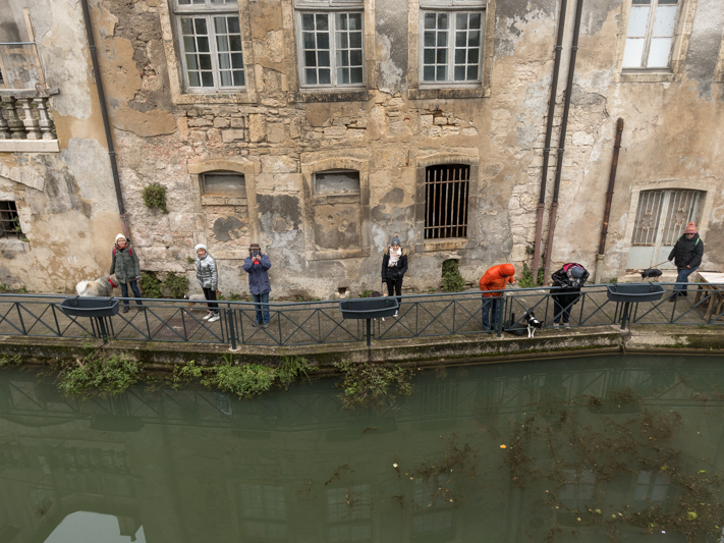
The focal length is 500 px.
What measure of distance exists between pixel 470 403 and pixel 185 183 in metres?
6.01

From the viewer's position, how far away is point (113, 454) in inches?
251

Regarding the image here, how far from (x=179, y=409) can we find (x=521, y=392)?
4806 mm

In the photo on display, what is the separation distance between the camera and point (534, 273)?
9.62 meters

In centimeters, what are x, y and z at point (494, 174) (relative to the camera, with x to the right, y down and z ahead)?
(239, -175, 900)

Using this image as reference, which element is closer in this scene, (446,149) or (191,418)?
(191,418)

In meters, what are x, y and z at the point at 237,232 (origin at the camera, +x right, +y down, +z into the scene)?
(-2.24, -0.70, 9.14)

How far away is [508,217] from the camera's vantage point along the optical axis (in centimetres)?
931

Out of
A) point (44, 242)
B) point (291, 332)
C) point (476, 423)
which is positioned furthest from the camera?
point (44, 242)

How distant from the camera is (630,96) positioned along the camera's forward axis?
8.60 m

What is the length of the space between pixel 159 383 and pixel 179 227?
299cm

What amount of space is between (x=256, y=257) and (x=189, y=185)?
79.4 inches

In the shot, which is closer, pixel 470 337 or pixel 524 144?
pixel 470 337

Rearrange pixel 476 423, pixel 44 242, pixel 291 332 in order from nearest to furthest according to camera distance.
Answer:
pixel 476 423 → pixel 291 332 → pixel 44 242

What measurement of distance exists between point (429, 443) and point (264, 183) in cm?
513

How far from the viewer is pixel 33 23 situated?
8123 mm

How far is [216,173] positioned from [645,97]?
25.0ft

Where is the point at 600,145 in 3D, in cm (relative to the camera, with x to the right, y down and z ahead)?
(427, -226, 886)

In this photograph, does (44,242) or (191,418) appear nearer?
(191,418)

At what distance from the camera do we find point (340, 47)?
8.38m

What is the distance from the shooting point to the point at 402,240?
925 cm

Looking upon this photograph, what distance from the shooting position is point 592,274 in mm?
9767

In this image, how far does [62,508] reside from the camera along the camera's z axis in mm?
5651
